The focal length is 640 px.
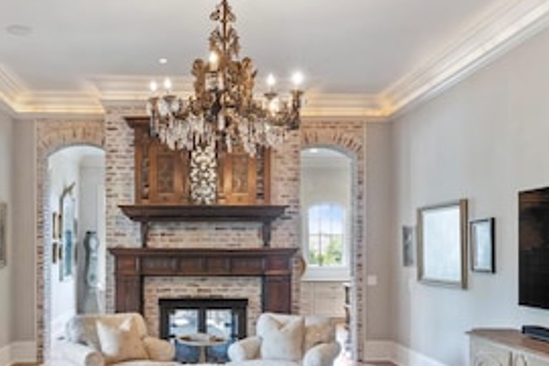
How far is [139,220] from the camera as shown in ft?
24.7

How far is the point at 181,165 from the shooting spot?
7659 millimetres

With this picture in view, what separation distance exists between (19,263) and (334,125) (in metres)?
4.26

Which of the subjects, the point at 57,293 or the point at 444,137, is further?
the point at 57,293

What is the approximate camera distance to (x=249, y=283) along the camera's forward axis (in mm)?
7597

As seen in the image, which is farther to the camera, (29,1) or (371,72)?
(371,72)

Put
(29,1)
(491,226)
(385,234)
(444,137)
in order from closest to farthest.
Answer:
(29,1)
(491,226)
(444,137)
(385,234)

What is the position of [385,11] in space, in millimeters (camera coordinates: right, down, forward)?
(837, -1327, 5315)

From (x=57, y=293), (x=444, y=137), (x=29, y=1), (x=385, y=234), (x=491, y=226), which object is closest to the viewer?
(x=29, y=1)

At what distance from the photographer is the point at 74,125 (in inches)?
305

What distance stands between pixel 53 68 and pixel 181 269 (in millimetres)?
2671

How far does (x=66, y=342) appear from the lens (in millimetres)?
5471

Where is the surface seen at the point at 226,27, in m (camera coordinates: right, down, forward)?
(-0.33, -1.00, 4.29)

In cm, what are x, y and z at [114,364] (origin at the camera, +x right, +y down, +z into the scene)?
(-138, 157, 527)

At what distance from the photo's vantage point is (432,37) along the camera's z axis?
6.02m

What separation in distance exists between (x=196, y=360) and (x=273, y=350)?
1877mm

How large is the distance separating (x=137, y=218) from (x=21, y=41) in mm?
2539

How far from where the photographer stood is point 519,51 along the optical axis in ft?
17.8

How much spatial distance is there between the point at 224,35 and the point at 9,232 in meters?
4.53

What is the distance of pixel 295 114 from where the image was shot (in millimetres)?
4337

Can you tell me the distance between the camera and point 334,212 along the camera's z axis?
40.7ft

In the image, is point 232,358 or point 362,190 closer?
point 232,358

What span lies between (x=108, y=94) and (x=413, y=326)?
4.46m
